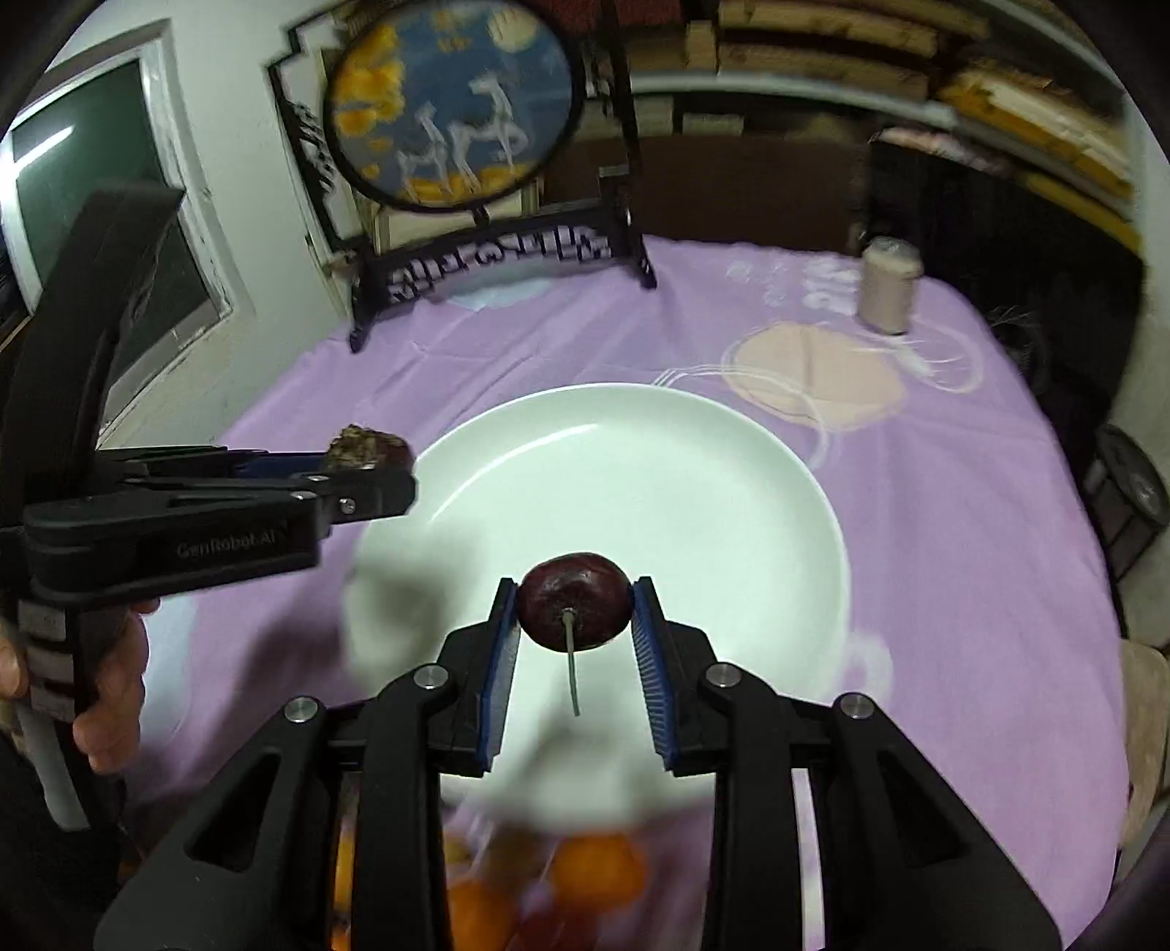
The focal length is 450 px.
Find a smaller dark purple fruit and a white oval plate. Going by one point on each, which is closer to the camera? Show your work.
Smaller dark purple fruit: pixel (583, 582), depth ≈ 11.1 cm
White oval plate: pixel (667, 483), depth ≈ 26.7 cm
Comparison: 11.1 < 26.7
Closer: smaller dark purple fruit
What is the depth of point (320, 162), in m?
0.379
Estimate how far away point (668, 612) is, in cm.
21.3
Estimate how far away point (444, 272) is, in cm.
53.0
